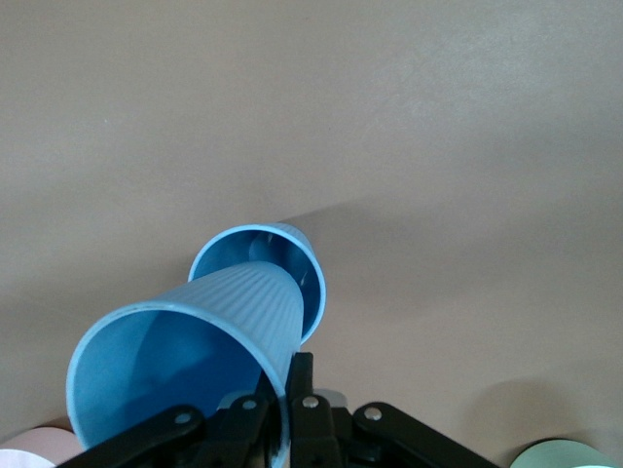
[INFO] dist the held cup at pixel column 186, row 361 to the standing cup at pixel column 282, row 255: 13.4 centimeters
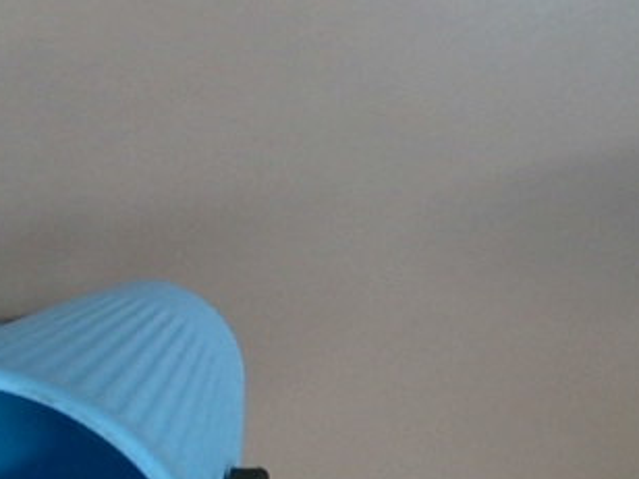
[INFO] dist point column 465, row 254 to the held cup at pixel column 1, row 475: 32.9 centimeters
